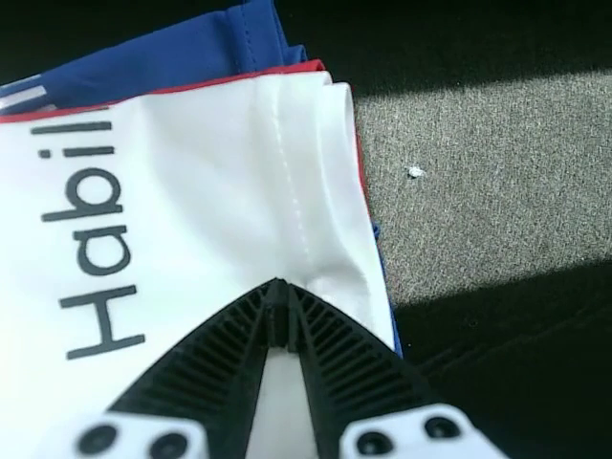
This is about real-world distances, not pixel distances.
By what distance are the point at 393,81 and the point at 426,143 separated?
0.037 meters

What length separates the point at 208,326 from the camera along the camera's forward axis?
108 millimetres

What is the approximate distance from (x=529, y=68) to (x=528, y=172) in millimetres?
58

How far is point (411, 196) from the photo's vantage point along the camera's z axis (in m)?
0.222

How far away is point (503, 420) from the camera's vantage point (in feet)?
0.723

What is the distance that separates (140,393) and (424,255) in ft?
0.541

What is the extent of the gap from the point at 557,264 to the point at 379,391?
0.193m

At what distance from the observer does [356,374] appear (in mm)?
93

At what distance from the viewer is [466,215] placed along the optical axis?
228 millimetres

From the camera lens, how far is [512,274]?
229 mm

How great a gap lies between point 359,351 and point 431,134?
0.514ft

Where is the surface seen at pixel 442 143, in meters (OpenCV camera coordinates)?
(0.073, -0.041, 0.227)

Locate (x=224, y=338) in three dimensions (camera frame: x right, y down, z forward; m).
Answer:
(-0.019, 0.028, 0.105)

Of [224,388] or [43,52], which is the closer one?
[224,388]

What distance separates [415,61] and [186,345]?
19.1 centimetres

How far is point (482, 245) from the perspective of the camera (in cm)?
22.9

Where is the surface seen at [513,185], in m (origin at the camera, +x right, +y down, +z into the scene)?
(0.114, -0.020, 0.234)

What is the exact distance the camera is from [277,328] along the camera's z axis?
120 millimetres

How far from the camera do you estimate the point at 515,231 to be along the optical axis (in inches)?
9.20

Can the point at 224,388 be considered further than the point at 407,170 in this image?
No

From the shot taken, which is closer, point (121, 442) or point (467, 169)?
point (121, 442)
